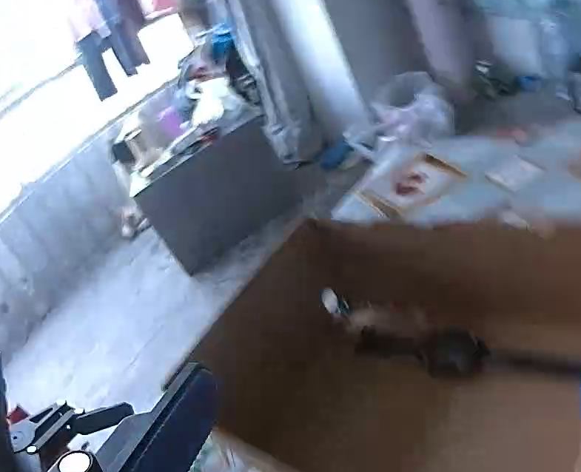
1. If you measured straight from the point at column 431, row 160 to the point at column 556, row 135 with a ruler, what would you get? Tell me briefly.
Approximately 18.8 centimetres.
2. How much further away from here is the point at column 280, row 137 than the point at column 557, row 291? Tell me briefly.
Looks like 164.4 centimetres.
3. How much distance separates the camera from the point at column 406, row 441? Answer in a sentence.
I'd say 30.9 centimetres.
